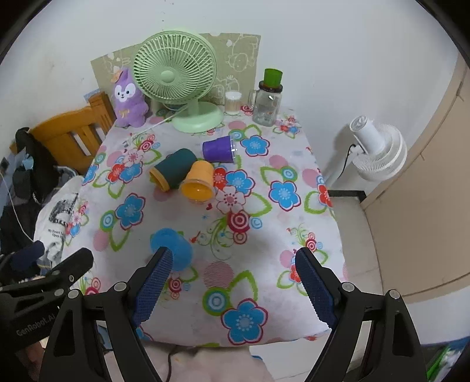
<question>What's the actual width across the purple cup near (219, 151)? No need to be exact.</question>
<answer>roughly 0.07 m</answer>
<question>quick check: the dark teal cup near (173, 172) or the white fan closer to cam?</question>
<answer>That would be the dark teal cup.</answer>
